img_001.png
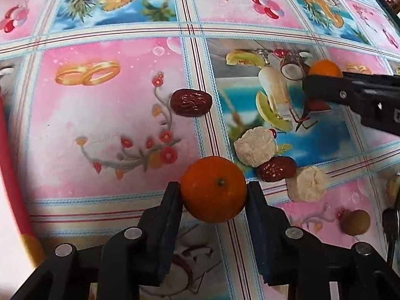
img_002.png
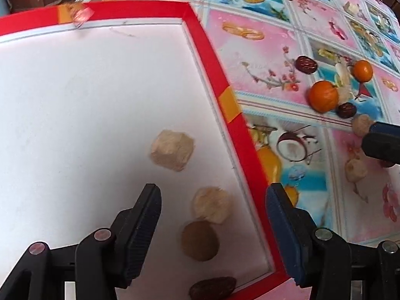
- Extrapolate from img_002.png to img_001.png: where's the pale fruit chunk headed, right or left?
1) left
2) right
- 2)
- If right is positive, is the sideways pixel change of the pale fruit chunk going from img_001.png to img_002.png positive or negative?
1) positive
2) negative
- 2)
